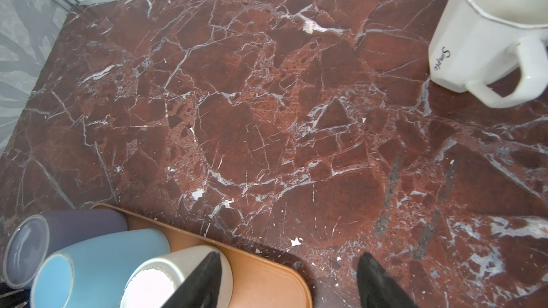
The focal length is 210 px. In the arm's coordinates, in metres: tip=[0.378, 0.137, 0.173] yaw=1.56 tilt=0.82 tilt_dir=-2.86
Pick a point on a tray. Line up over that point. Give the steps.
Tray: pixel (272, 301)
Going straight down, the gripper lands at: (324, 232)
Gap right in the picture ~ -0.063 m
Gap up in the picture ~ -0.069 m
Picture right, in the arm's axes = (cos(yaw), sin(yaw)) = (cos(1.56), sin(1.56)) = (0.011, 1.000)
Picture up, in the arm's axes = (-sin(yaw), cos(yaw)) = (-1.000, 0.011)
Move = gap right * picture right + gap up * picture up = -0.063 * (0.011, 1.000) + (-0.069) * (-1.000, 0.011) = (0.068, -0.064) m
Goal = tip + move = (0.378, 0.137) + (0.068, -0.064) = (0.446, 0.073) m
Distance to move = sqrt(0.068**2 + (-0.064)**2) = 0.093 m
Lined up already (within 0.02 m)? 0.093 >= 0.02, so no
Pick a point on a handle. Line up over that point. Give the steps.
Handle: pixel (529, 50)
Going straight down, the gripper lands at: (324, 232)
Gap right in the picture ~ 0.160 m
Gap up in the picture ~ 0.120 m
Picture right, in the arm's axes = (cos(yaw), sin(yaw)) = (cos(1.56), sin(1.56)) = (0.011, 1.000)
Picture up, in the arm's axes = (-sin(yaw), cos(yaw)) = (-1.000, 0.011)
Move = gap right * picture right + gap up * picture up = 0.160 * (0.011, 1.000) + 0.120 * (-1.000, 0.011) = (-0.118, 0.161) m
Goal = tip + move = (0.378, 0.137) + (-0.118, 0.161) = (0.260, 0.298) m
Distance to move = sqrt((-0.118)**2 + 0.161**2) = 0.200 m
Lined up already (within 0.02 m)? 0.200 >= 0.02, so no
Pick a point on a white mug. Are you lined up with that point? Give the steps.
White mug: pixel (517, 1)
Going straight down, the gripper lands at: (324, 232)
Gap right in the picture ~ 0.195 m
Gap up in the picture ~ 0.193 m
Picture right, in the arm's axes = (cos(yaw), sin(yaw)) = (cos(1.56), sin(1.56)) = (0.011, 1.000)
Picture up, in the arm's axes = (-sin(yaw), cos(yaw)) = (-1.000, 0.011)
Move = gap right * picture right + gap up * picture up = 0.195 * (0.011, 1.000) + 0.193 * (-1.000, 0.011) = (-0.191, 0.197) m
Goal = tip + move = (0.378, 0.137) + (-0.191, 0.197) = (0.187, 0.334) m
Distance to move = sqrt((-0.191)**2 + 0.197**2) = 0.274 m
Lined up (within 0.02 m)? 0.274 >= 0.02, so no
